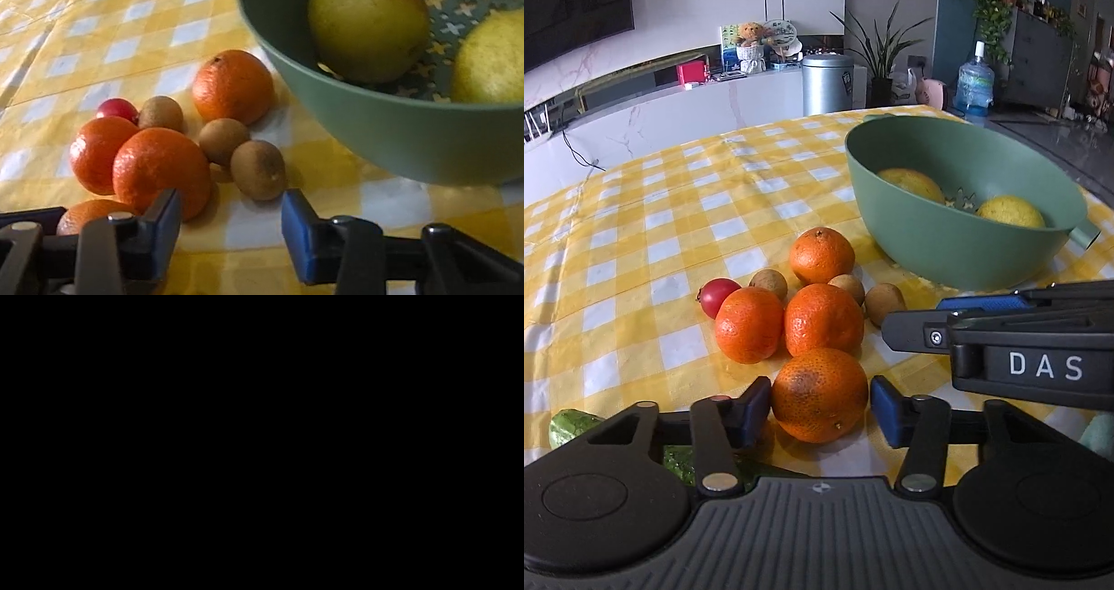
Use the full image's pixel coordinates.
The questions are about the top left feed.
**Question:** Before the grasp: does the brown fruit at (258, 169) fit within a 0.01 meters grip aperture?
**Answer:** No

